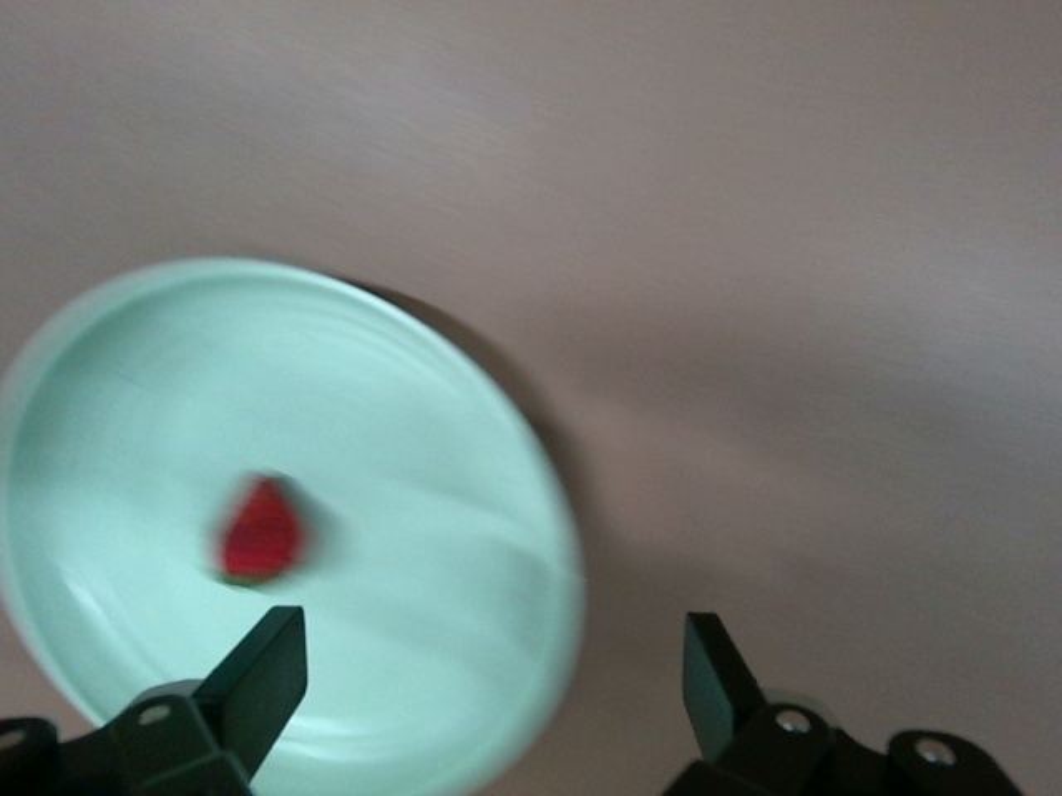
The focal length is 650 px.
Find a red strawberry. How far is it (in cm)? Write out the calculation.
Position in the image: (263, 539)
Opposite edges: (240, 582), (286, 500)
Size in the image = √((286 - 240)² + (582 - 500)²) = 94 px
Real size ≈ 3.3 cm
Distance from the camera = focal length × real size / size in the image = 650 × 3.3 / 94 = 22.8 cm
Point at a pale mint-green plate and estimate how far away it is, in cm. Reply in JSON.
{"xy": [196, 373], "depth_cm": 21.1}
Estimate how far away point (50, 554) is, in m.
0.23
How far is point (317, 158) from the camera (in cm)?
19.8
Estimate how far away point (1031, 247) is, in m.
0.18
